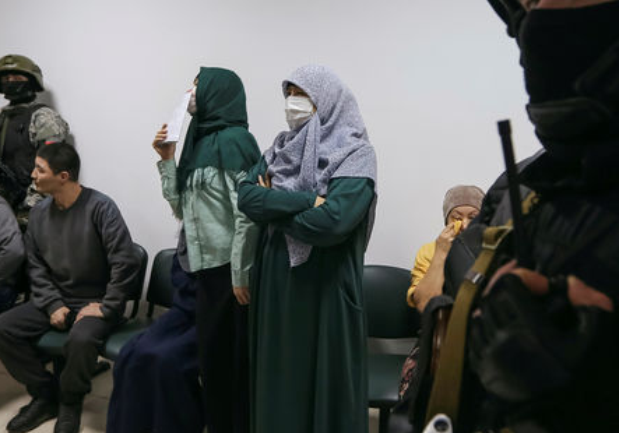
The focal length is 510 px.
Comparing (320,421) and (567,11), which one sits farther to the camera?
(320,421)

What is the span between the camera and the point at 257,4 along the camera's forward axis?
2.98 meters

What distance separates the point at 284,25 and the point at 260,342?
1.79 m

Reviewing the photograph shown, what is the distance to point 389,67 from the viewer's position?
8.79 ft

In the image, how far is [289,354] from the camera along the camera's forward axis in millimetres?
1942

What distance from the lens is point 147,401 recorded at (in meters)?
2.64

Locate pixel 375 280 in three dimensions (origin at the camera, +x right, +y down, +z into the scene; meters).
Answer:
(0.35, 0.32, 2.66)

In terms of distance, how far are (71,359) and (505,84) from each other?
254 cm

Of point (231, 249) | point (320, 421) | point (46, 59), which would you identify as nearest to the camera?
point (320, 421)

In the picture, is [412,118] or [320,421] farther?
[412,118]

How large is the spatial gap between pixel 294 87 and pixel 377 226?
1.16m

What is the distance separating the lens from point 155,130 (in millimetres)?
3510

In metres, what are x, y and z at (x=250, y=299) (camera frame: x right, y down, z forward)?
(-0.21, 0.32, 2.11)

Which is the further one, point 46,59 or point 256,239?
point 46,59

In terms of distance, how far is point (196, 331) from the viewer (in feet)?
8.46

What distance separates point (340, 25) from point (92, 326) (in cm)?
200

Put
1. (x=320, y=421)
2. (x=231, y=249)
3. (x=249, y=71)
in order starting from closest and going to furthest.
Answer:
1. (x=320, y=421)
2. (x=231, y=249)
3. (x=249, y=71)

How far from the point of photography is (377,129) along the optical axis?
9.08ft

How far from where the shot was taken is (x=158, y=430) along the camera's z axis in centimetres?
255

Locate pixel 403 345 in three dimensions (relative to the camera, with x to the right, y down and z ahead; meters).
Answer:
(0.53, 0.71, 2.84)

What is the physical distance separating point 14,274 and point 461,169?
97.9 inches

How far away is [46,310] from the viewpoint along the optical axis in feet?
10.1

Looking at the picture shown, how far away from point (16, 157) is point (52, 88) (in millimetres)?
542
